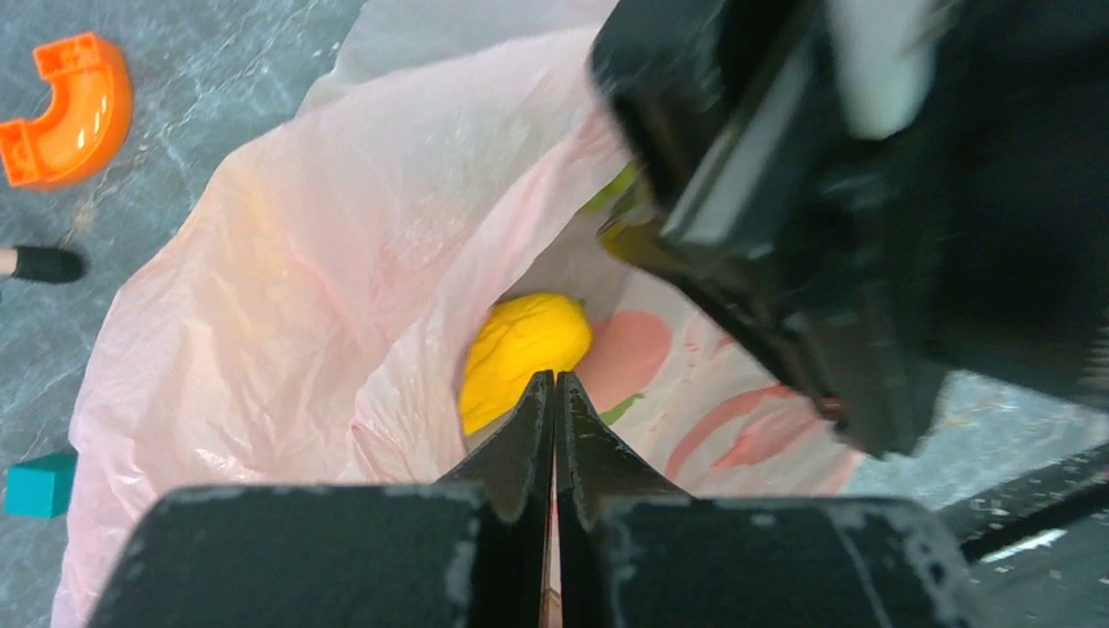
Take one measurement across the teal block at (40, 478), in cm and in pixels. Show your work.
Real span ~ 3.0 cm
Endpoints: (37, 517), (43, 457)
Apparent span = sqrt((43 - 37)**2 + (517 - 457)**2) = 60 px
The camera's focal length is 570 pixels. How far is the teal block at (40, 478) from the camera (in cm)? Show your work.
Depth = focal length * real span / apparent span = 570 * 3.0 / 60 = 28.5 cm
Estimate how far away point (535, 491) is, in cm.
7.7
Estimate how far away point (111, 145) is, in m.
0.301
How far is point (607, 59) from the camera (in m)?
0.064
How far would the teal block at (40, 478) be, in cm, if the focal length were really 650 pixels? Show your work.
Depth = focal length * real span / apparent span = 650 * 3.0 / 60 = 32.5 cm
